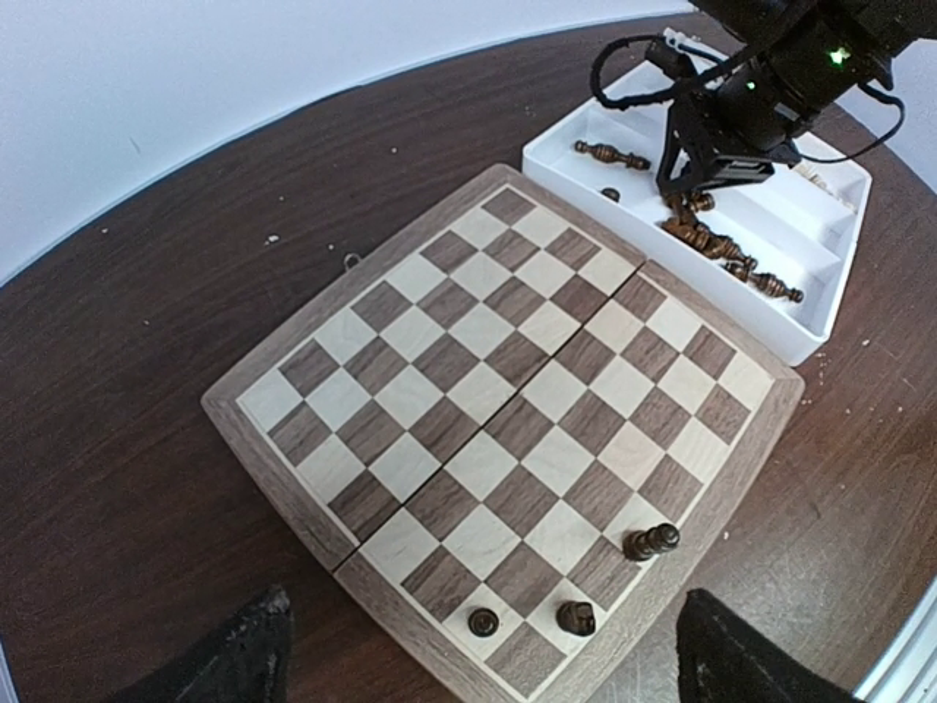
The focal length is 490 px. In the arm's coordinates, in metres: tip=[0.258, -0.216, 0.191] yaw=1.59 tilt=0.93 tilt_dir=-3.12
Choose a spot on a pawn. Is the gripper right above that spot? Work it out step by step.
Pawn: at (641, 545)
Spot straight below the gripper: (486, 618)
Offset right in the image ≈ 0.077 m
Offset up in the image ≈ 0.034 m
Image right, in the arm's axes = (cos(yaw), sin(yaw)) = (cos(1.59), sin(1.59)) = (-0.019, 1.000)
Image up, in the arm's axes = (-sin(yaw), cos(yaw)) = (-1.000, -0.019)
Move = offset right × image right + offset up × image up = 0.077 × (-0.019, 1.000) + 0.034 × (-1.000, -0.019) = (-0.035, 0.076) m
Goal = tip + move = (0.258, -0.216) + (-0.035, 0.076) = (0.223, -0.140) m
Length of the move = √((-0.035)² + 0.076²) = 0.084 m
Lined up (within 0.02 m)? 0.084 ≥ 0.02, so no
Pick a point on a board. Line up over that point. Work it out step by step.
Board: at (508, 396)
Spot straight below the gripper: (486, 618)
Offset right in the image ≈ 0.011 m
Offset up in the image ≈ 0.124 m
Image right, in the arm's axes = (cos(yaw), sin(yaw)) = (cos(1.59), sin(1.59)) = (-0.019, 1.000)
Image up, in the arm's axes = (-sin(yaw), cos(yaw)) = (-1.000, -0.019)
Move = offset right × image right + offset up × image up = 0.011 × (-0.019, 1.000) + 0.124 × (-1.000, -0.019) = (-0.124, 0.009) m
Goal = tip + move = (0.258, -0.216) + (-0.124, 0.009) = (0.134, -0.207) m
Length of the move = √((-0.124)² + 0.009²) = 0.124 m
Lined up before the move (within 0.02 m)? 0.124 ≥ 0.02, so no
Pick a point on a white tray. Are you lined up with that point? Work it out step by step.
White tray: at (795, 245)
Spot straight below the gripper: (486, 618)
Offset right in the image ≈ 0.259 m
Offset up in the image ≈ 0.262 m
Image right, in the arm's axes = (cos(yaw), sin(yaw)) = (cos(1.59), sin(1.59)) = (-0.019, 1.000)
Image up, in the arm's axes = (-sin(yaw), cos(yaw)) = (-1.000, -0.019)
Move = offset right × image right + offset up × image up = 0.259 × (-0.019, 1.000) + 0.262 × (-1.000, -0.019) = (-0.267, 0.254) m
Goal = tip + move = (0.258, -0.216) + (-0.267, 0.254) = (-0.009, 0.038) m
Length of the move = √((-0.267)² + 0.254²) = 0.369 m
Lined up (within 0.02 m)? 0.369 ≥ 0.02, so no
